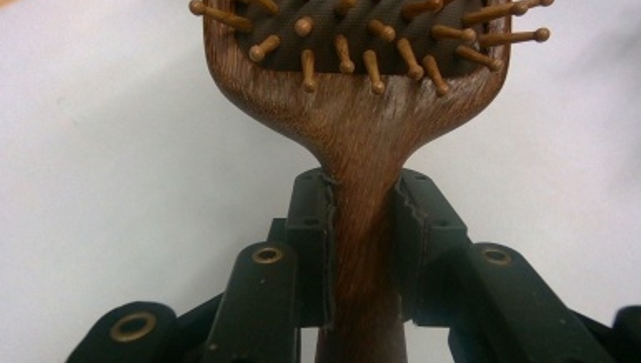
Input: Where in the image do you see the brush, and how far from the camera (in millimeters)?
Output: (x=365, y=87), 90 mm
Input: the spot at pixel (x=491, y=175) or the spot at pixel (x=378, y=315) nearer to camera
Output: The spot at pixel (x=378, y=315).
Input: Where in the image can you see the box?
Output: Not visible.
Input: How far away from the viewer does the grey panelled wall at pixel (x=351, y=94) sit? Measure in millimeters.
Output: Can't see any grey panelled wall.
